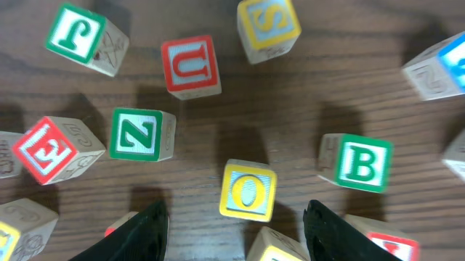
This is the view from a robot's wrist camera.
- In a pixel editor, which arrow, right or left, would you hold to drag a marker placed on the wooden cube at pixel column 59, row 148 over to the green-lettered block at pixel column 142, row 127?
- Right.
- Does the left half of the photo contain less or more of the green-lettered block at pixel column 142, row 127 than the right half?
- More.
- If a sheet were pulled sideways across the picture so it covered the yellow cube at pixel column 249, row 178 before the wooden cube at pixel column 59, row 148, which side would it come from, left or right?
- Right.
